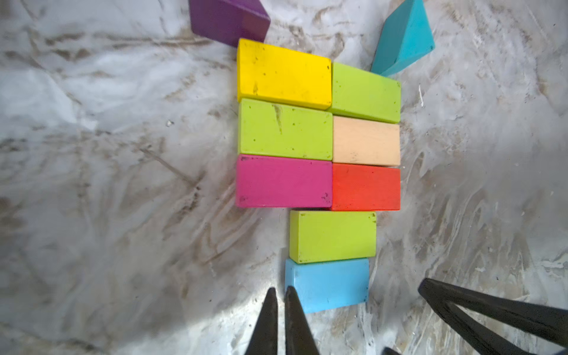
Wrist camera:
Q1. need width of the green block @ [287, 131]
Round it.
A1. ~1 inch

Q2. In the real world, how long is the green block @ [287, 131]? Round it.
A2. ~2 inches

